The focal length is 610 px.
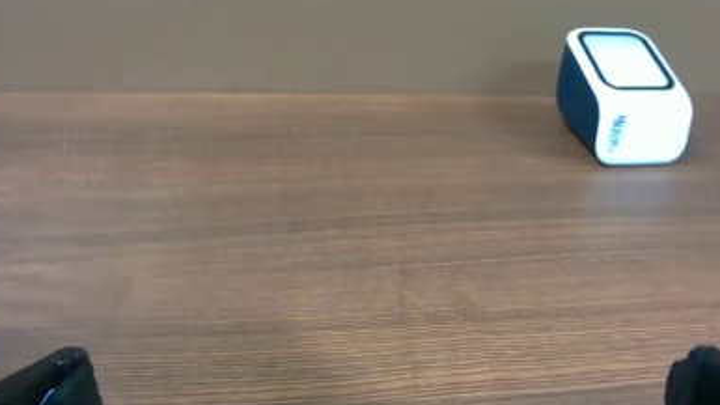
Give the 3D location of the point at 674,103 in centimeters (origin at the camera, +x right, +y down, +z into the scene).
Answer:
(26.9, -8.4, 49.7)

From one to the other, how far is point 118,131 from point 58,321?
0.759 feet

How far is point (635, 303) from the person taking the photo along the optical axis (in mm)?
373

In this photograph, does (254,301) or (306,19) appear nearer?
(254,301)

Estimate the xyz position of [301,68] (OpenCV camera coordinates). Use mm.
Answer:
(-58, -136, 609)

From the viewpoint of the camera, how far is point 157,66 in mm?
597

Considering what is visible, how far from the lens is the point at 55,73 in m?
0.594

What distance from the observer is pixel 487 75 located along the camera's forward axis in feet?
2.069

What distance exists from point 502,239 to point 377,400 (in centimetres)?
16.3

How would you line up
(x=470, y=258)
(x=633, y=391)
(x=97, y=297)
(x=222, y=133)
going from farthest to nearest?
(x=222, y=133) → (x=470, y=258) → (x=97, y=297) → (x=633, y=391)

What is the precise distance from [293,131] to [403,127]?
0.102 meters

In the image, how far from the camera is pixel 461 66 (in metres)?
0.623

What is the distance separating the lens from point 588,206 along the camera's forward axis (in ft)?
1.522

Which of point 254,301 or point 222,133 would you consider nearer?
point 254,301

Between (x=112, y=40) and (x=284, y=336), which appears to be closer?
(x=284, y=336)

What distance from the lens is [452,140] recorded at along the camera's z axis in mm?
546

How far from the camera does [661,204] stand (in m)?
0.471

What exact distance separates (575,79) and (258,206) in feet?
1.009

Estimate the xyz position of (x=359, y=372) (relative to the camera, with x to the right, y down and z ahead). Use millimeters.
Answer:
(0, 88, 322)

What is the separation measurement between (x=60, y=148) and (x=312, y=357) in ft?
1.017

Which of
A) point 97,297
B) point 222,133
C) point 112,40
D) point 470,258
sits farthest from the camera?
point 112,40

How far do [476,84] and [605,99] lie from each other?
16.7 centimetres

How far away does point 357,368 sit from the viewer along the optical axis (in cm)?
32.5
